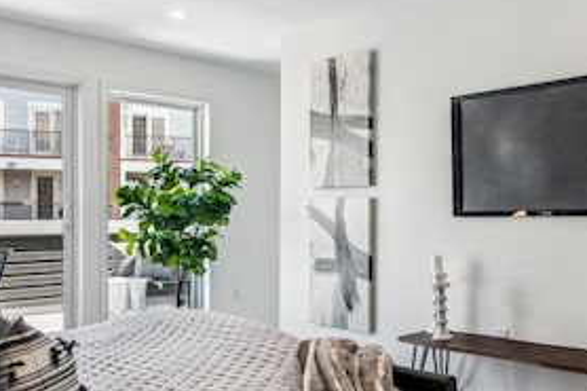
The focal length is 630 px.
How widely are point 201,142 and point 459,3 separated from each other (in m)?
3.06

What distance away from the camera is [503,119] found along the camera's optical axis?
339cm

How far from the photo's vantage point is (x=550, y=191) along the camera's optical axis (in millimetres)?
3148

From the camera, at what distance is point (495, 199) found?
11.2 feet

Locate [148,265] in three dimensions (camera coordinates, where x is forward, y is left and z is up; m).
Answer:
(5.68, 1.16, -0.60)

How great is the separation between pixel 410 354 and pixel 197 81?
3281 mm

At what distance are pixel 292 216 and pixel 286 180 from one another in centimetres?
29

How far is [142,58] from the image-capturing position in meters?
5.70

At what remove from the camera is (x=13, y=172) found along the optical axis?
5.20 meters

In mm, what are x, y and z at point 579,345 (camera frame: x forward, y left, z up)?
(2998, -1472, -776)

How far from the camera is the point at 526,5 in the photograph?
3.36 metres

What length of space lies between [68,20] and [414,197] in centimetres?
284

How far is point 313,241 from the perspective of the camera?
4668 mm

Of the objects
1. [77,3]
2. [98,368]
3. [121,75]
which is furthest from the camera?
[121,75]

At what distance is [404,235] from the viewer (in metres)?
4.02

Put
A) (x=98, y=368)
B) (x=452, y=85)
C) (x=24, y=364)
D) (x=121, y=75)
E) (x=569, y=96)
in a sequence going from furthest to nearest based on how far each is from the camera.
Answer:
(x=121, y=75)
(x=452, y=85)
(x=569, y=96)
(x=98, y=368)
(x=24, y=364)

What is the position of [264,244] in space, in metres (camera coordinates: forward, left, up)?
(6.28, 0.23, -0.48)

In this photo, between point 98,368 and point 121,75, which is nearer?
point 98,368

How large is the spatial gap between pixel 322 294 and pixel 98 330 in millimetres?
1892

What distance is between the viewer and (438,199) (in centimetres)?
382

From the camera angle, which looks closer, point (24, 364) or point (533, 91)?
point (24, 364)

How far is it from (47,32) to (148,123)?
40.7 inches

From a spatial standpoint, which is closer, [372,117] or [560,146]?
[560,146]
